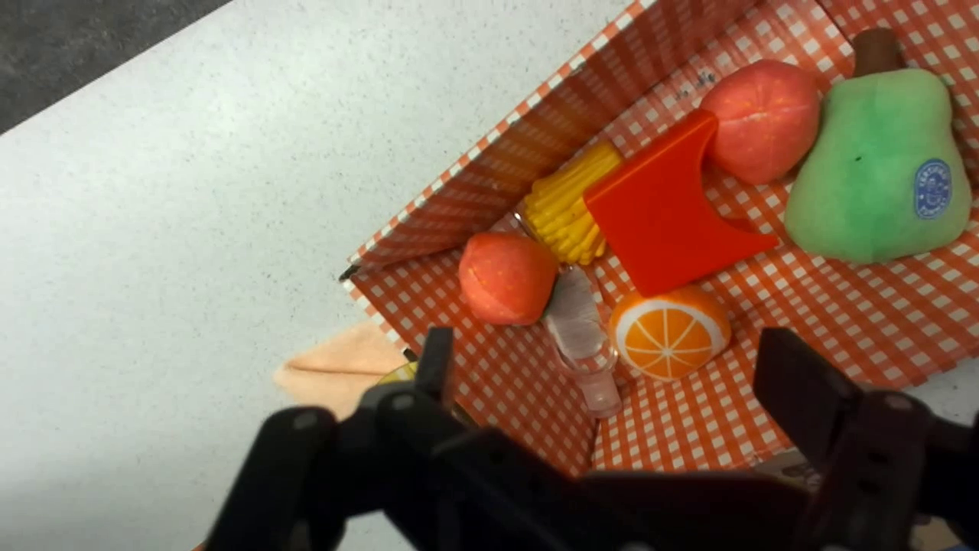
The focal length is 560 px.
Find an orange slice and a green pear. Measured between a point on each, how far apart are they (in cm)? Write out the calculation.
Orange slice: pixel (668, 337), depth ≈ 28.3 cm
Green pear: pixel (876, 168), depth ≈ 22.3 cm
Gap in the image plane ≈ 9.8 cm
Depth gap = 28.3 − 22.3 = 6.0 cm
Total distance = √(gap in the image plane² + depth gap²) = √(9.8² + 6.0²) = 11.5 cm
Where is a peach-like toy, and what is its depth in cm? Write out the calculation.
Position in the image: (761, 121)
Edge pixels: (754, 63), (776, 180)
Span in the image = √((776 − 754)² + (180 − 63)²) = 119 px
True span ≈ 5.2 cm
Depth = focal length × true span ÷ span in the image = 560 × 5.2 ÷ 119 = 24.5 cm
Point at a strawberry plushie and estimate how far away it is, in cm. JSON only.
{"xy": [509, 277], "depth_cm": 27.0}
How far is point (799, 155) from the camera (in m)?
0.247
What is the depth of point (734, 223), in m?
0.274
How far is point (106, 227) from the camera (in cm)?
41.3
